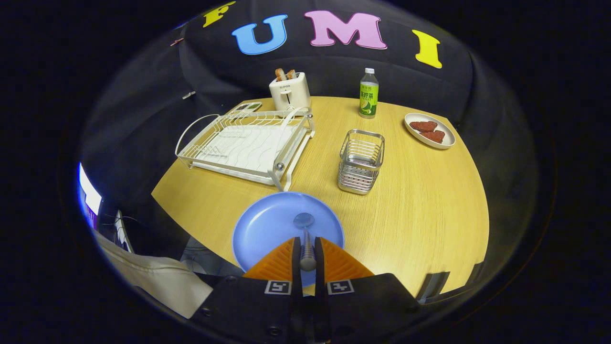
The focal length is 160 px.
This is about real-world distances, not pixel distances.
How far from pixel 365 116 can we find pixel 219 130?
22.50 inches

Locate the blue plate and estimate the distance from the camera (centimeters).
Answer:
[267,229], 25.4 centimeters

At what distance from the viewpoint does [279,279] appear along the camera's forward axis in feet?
0.233

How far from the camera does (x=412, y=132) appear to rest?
1.274 feet

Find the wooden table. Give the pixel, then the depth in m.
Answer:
(420,200), 0.260 m

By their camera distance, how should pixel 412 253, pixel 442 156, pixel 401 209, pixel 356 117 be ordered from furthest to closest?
pixel 356 117
pixel 442 156
pixel 401 209
pixel 412 253

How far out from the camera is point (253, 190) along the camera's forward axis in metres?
0.336

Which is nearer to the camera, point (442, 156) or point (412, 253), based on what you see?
point (412, 253)

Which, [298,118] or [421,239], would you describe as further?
[298,118]

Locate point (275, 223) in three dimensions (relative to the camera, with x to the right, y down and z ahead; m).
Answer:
(-0.060, 0.091, 0.260)

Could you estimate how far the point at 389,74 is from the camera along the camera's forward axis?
50.8 centimetres

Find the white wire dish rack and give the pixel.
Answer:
(246, 144)

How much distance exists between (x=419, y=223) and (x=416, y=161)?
0.632 feet

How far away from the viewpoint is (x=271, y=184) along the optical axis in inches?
12.55

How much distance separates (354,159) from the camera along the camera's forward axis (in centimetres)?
34.4

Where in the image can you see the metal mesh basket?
(361, 161)

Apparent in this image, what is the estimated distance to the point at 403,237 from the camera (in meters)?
0.219

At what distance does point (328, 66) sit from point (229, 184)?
2.377ft

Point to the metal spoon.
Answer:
(306,238)

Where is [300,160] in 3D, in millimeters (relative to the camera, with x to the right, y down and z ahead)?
(-22, -51, 385)

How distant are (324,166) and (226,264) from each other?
982 mm

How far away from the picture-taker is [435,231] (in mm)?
209
